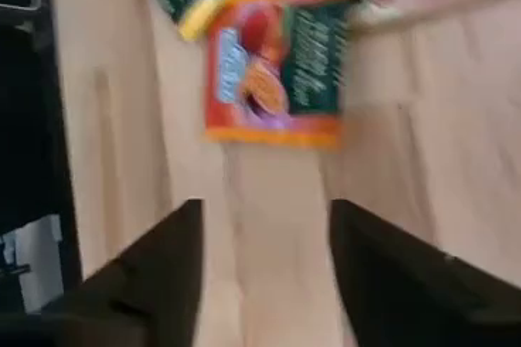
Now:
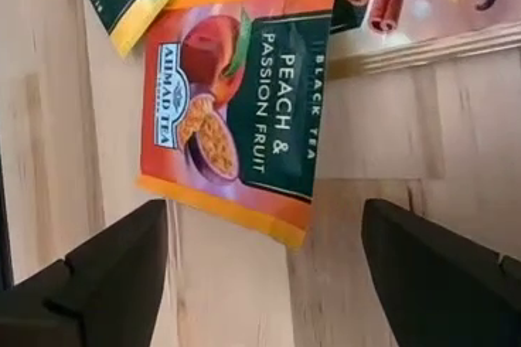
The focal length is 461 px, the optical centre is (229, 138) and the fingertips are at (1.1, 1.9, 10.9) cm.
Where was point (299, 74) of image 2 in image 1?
[329, 37]
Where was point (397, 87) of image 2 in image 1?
[391, 42]
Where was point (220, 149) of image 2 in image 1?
[272, 95]
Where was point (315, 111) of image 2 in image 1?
[341, 58]
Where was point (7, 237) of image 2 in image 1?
[75, 221]
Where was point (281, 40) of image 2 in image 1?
[314, 16]
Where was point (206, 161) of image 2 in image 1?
[261, 105]
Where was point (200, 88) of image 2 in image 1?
[255, 56]
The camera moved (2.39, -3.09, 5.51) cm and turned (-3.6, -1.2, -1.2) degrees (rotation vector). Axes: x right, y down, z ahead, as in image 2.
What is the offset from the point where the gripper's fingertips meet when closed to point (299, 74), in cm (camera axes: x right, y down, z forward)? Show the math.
Match in image 1: (329, 37)
Lens distortion: small
Without the rotation = (329, 37) rotated by (3.6, 1.2, 1.2) degrees = (343, 8)
Disparity in y = 8 − 74 = -66 px
Pixels from centre = 8 − 138 = -130 px
Depth = (focal length × move down − pixels from centre × move ahead) ÷ disparity = (461 × (-3.09) − (-130) × 5.51) ÷ (-66) = (-1424.49 − (-716.3)) ÷ (-66) = -708.19 ÷ (-66) = 10.7 cm
Right of the camera = (x − centre x) × depth ÷ focal length = (299 − 229) × 10.7 ÷ 461 = 1.6 cm
Down from the camera = (y − centre y) × depth ÷ focal length = (74 − 138) × 10.7 ÷ 461 = -1.5 cm
From the fingertips = (right, down, depth) − fingertips = (1.6, -1.5, 10.7) − (1.1, 1.9, 10.9) = (0.5, -3.4, -0.2) cm
Between the fingers? no
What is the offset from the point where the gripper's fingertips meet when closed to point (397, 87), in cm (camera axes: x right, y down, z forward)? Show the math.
Match in image 1: (391, 42)
Lens distortion: small
Without the rotation = (391, 42) rotated by (3.6, 1.2, 1.2) degrees = (407, 14)
Disparity in y = 14 − 87 = -73 px
Pixels from centre = 14 − 138 = -124 px
Depth = (focal length × move down − pixels from centre × move ahead) ÷ disparity = (461 × (-3.09) − (-124) × 5.51) ÷ (-73) = (-1424.49 − (-683.24)) ÷ (-73) = -741.25 ÷ (-73) = 10.2 cm
Right of the camera = (x − centre x) × depth ÷ focal length = (397 − 229) × 10.2 ÷ 461 = 3.7 cm
Down from the camera = (y − centre y) × depth ÷ focal length = (87 − 138) × 10.2 ÷ 461 = -1.1 cm
From the fingertips = (right, down, depth) − fingertips = (3.7, -1.1, 10.2) − (1.1, 1.9, 10.9) = (2.6, -3.0, -0.7) cm
Between the fingers? no
